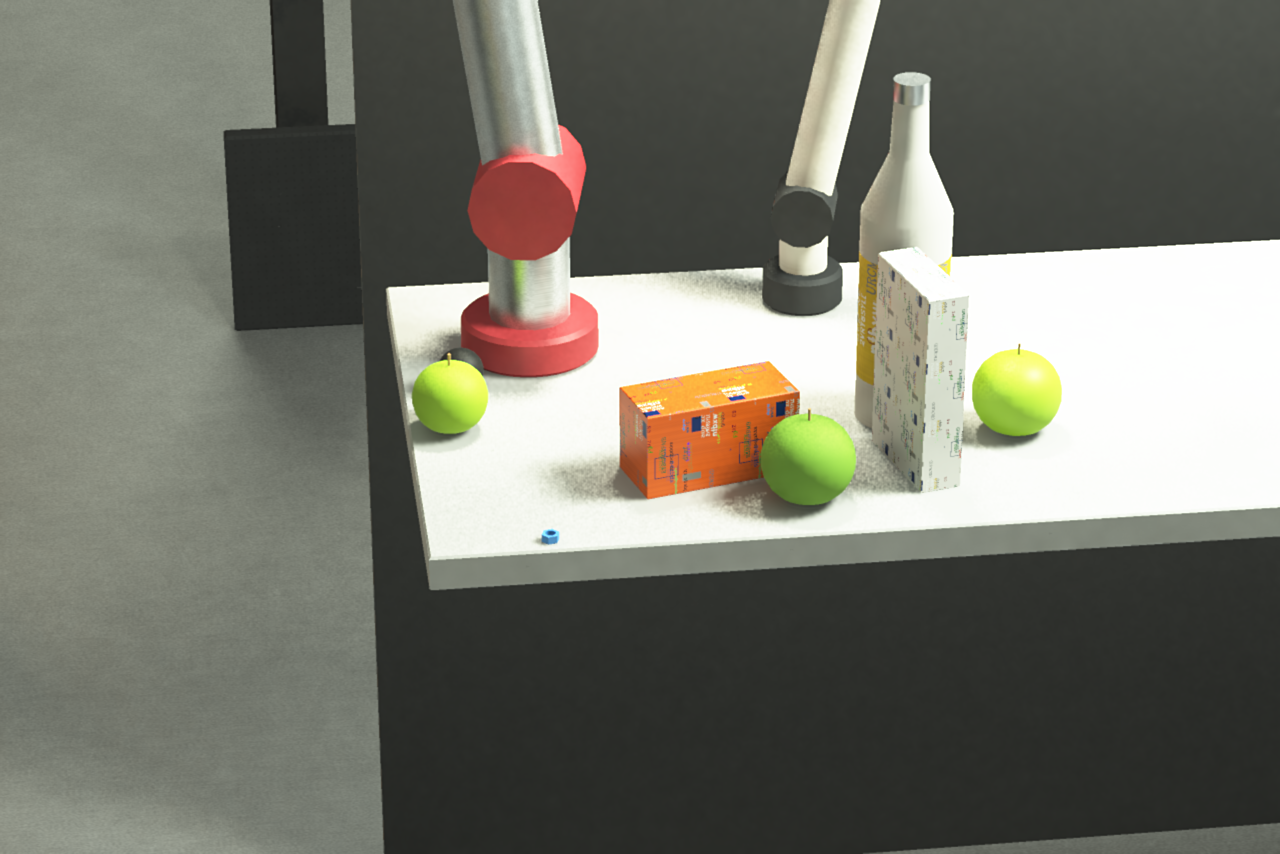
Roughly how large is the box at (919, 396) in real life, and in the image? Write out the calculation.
Actual span ≈ 18.8 cm
Endpoints: (916, 487), (924, 254)
Apparent span = √((924 - 916)² + (487 - 254)²) = 233 px
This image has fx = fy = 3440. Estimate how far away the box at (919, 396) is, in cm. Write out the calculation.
Depth = focal length × actual span / apparent span = 3440 × 18.8 / 233 = 277.6 cm
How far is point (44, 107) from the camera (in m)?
5.821
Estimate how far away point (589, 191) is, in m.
3.417
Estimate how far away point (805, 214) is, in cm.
304.1
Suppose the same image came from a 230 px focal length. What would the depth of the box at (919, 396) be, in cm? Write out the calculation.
Depth = focal length × actual span / apparent span = 230 × 18.8 / 233 = 18.6 cm
